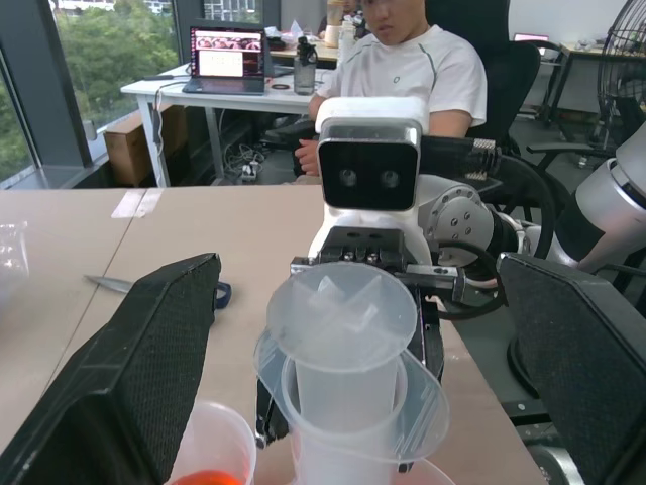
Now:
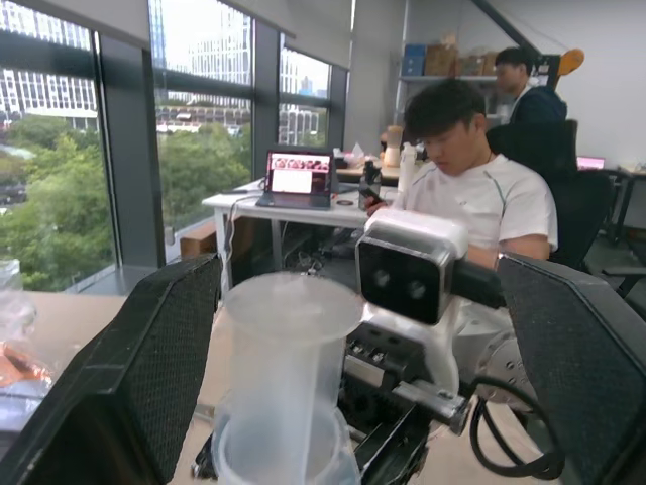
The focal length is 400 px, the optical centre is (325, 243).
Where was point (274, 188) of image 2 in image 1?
[201, 72]
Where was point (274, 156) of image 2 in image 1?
[198, 34]
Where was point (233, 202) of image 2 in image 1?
[157, 89]
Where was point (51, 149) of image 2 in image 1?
out of view
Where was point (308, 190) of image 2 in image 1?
[240, 73]
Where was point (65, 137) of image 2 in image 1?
out of view
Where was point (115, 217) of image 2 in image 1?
[21, 113]
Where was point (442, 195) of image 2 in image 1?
[377, 72]
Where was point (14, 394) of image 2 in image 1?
out of view
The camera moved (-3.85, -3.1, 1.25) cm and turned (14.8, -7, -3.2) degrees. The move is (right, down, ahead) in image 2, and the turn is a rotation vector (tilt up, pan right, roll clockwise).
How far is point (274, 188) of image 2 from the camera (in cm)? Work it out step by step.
Match in image 1: (201, 72)
Lens distortion: small
Corrected for the turn = (201, 72) rotated by (-14.8, 7, 3.2) degrees = (266, 183)
Disparity in x = 266 - 274 = -8 px, too small to triangulate
Estimated depth ≈ 172.6 cm
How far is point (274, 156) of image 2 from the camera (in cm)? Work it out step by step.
Match in image 1: (198, 34)
Lens distortion: small
Corrected for the turn = (198, 34) rotated by (-14.8, 7, 3.2) degrees = (267, 151)
Disparity in x = 267 - 274 = -7 px, too small to triangulate
Estimated depth ≈ 171.6 cm
